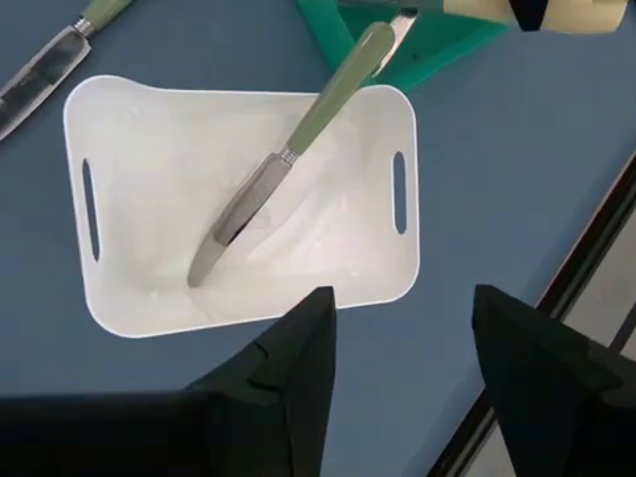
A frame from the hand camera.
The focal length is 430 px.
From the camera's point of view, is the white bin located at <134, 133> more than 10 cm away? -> Yes
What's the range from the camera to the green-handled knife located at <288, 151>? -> 28.3 cm
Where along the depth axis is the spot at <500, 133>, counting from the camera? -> 38.1 cm
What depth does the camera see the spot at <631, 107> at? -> 41.9 cm
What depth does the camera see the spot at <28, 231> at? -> 29.5 cm
